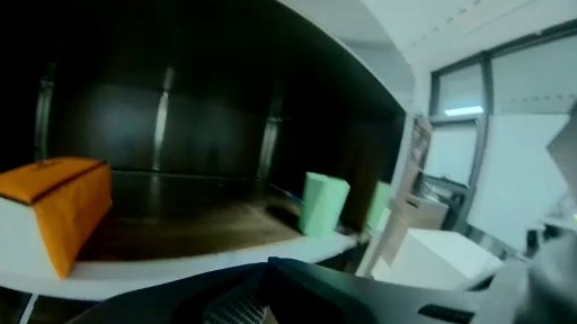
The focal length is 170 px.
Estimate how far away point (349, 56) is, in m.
0.13
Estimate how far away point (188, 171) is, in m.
0.49
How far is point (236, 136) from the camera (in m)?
0.55
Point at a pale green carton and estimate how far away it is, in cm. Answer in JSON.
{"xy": [325, 204], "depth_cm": 23.2}
